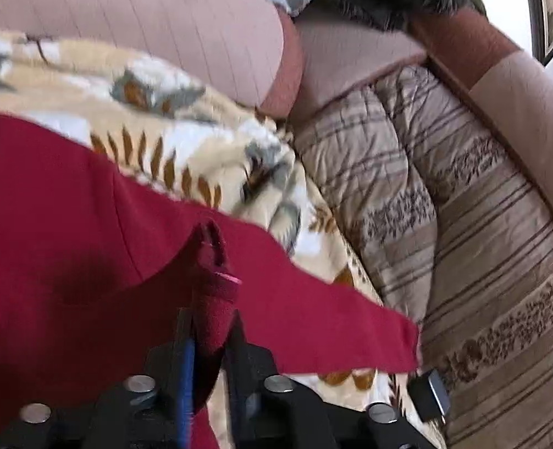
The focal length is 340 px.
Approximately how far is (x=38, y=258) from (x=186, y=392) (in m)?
0.14

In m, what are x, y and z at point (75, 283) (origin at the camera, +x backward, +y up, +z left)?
(-0.165, -0.033, 0.112)

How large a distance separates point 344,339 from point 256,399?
266 mm

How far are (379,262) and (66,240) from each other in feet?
1.45

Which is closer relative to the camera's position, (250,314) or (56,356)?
(56,356)

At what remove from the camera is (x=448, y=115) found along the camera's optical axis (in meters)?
0.55

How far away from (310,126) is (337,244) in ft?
0.78

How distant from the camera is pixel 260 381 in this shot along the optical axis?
0.259 feet

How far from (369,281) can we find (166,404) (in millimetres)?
469

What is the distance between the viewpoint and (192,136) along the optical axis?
0.35 m

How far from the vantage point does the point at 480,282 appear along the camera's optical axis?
449 mm

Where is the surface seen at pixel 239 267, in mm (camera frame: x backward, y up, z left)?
(-267, -34, 29)

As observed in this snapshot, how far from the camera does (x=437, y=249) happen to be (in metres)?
0.50

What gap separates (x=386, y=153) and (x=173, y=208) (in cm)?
41.1

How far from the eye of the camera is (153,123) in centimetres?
31.1

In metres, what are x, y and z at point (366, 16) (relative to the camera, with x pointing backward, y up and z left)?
(-0.609, 0.437, -0.214)

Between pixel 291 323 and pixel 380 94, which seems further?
pixel 380 94

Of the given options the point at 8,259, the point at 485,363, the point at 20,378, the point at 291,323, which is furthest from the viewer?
the point at 485,363

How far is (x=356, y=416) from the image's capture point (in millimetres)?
73

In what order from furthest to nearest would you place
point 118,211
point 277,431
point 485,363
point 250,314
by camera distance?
point 485,363 > point 250,314 > point 118,211 > point 277,431

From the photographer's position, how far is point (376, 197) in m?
0.53

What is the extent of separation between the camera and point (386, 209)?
1.716 ft

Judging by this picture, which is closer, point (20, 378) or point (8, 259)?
point (20, 378)
